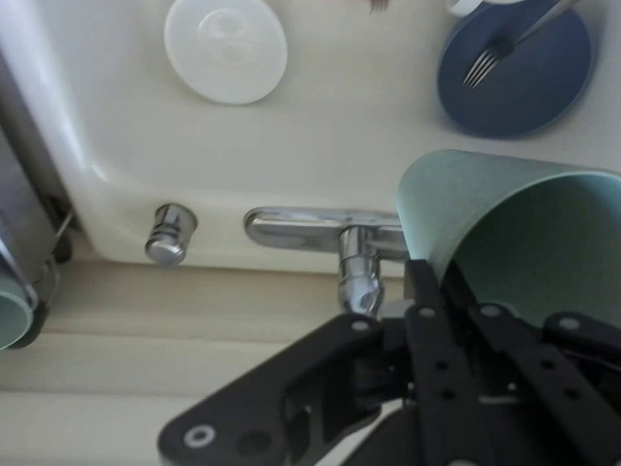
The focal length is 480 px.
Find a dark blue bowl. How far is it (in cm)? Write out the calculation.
Pixel: (525, 94)
Edge pixels: (438, 69), (591, 69)
Apparent size = 591 − 438 = 153 px
Actual size ≈ 19.7 cm
Distance = focal length × actual size ÷ apparent size = 480 × 19.7 ÷ 153 = 61.8 cm
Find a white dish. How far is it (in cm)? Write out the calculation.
Pixel: (225, 52)
Edge pixels: (166, 52), (287, 52)
Apparent size = 287 − 166 = 121 px
Actual size ≈ 14.1 cm
Distance = focal length × actual size ÷ apparent size = 480 × 14.1 ÷ 121 = 55.9 cm
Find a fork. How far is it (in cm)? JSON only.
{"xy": [491, 60], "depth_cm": 59.9}
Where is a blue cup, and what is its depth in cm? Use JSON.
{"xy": [550, 245], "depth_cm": 21.8}
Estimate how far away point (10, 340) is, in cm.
44.1
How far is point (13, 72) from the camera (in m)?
0.408
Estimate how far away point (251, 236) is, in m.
0.638
